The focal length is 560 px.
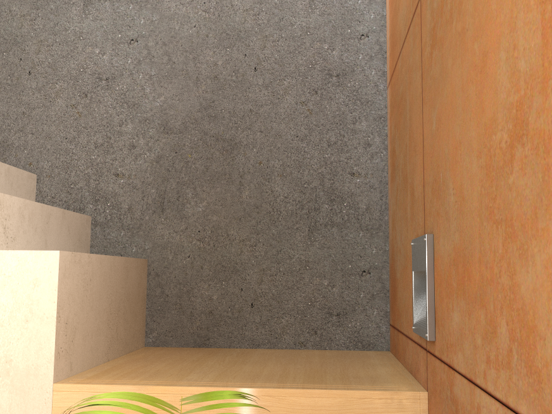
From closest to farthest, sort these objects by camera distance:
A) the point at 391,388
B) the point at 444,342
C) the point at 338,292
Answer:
the point at 444,342
the point at 391,388
the point at 338,292

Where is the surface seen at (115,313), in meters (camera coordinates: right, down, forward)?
(-0.57, 0.37, 1.98)

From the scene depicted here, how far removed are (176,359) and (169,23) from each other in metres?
1.44

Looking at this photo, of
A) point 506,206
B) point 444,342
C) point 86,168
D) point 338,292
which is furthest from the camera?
point 86,168

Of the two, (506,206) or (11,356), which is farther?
(11,356)

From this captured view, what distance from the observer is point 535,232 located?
723 mm

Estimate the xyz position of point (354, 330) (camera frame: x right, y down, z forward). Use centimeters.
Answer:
(32, 50, 225)

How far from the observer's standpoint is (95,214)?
2394 millimetres

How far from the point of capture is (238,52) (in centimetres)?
243

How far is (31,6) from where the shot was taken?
99.8 inches

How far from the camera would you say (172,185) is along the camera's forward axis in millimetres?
2382

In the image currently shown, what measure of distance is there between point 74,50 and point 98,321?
1291 millimetres

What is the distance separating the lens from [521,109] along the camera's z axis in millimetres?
777

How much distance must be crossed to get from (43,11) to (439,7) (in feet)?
6.22

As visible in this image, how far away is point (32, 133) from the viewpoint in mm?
2460

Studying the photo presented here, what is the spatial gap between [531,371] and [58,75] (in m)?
2.32

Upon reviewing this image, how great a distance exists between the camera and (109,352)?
1.92 meters

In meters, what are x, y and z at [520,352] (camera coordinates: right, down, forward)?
(0.34, 0.20, 0.78)

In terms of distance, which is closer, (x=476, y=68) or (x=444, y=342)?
(x=476, y=68)

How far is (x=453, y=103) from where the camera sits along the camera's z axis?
46.4 inches

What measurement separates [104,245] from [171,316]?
0.42 meters

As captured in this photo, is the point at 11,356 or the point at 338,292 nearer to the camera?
the point at 11,356

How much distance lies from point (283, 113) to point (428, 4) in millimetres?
997
